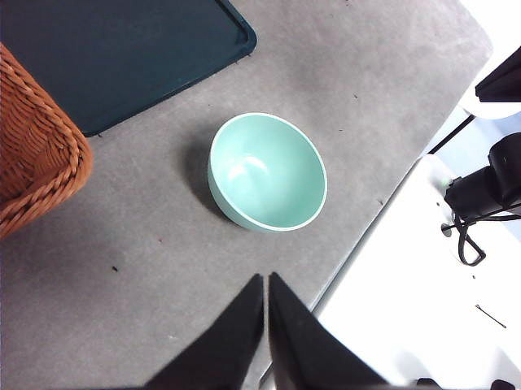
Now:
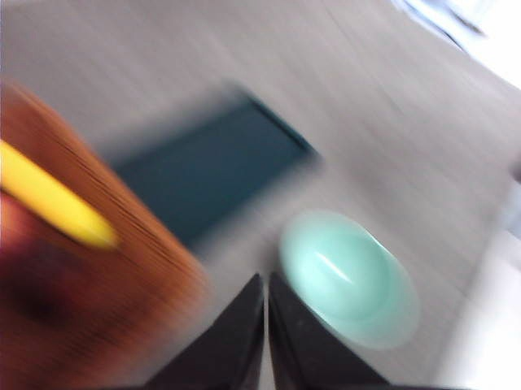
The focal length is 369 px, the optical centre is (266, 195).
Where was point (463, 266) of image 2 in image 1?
[384, 174]
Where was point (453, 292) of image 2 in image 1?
[372, 199]
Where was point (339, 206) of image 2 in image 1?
[271, 100]
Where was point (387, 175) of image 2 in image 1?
[324, 71]
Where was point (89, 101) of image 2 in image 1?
out of view
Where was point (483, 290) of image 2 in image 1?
[397, 198]
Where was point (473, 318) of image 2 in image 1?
[385, 224]
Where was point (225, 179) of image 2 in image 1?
[136, 47]
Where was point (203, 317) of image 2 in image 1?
[104, 211]
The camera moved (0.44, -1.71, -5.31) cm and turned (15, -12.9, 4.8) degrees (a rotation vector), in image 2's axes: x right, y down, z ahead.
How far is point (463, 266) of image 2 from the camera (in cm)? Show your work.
In image 1: (384, 174)
Lens distortion: small
Corrected for the turn = (384, 174) rotated by (-15, 12.9, -4.8) degrees = (490, 260)
Parallax in x = 490 − 463 = 27 px
Pixels from centre = 490 − 266 = 224 px
Depth = (focal length × move right − pixels from centre × move ahead) / parallax = (369 × 0.44 − 224 × (-5.31)) / 27 = (162.36 − (-1189.44)) / 27 = 1351.8 / 27 = 50.1 cm
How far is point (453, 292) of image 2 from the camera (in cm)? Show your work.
In image 1: (372, 199)
Lens distortion: small
Corrected for the turn = (372, 199) rotated by (-15, 12.9, -4.8) degrees = (481, 290)
Parallax in x = 481 − 453 = 28 px
Pixels from centre = 481 − 266 = 215 px
Depth = (focal length × move right − pixels from centre × move ahead) / parallax = (369 × 0.44 − 215 × (-5.31)) / 28 = (162.36 − (-1141.65)) / 28 = 1304.01 / 28 = 46.6 cm
